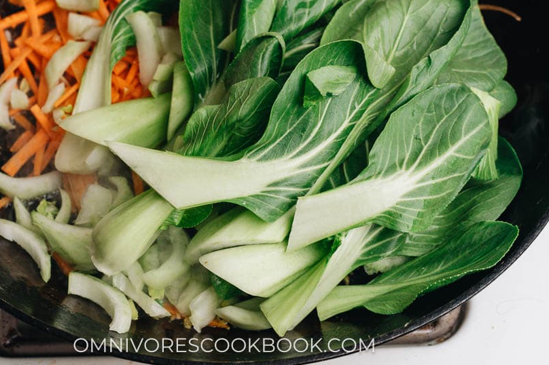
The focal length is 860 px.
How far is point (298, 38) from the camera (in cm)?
41.0
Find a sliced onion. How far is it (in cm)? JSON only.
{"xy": [26, 243], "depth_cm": 40.4}
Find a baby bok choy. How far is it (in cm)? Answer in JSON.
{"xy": [424, 271], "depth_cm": 36.6}
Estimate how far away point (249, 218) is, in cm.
36.4
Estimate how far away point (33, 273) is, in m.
0.402
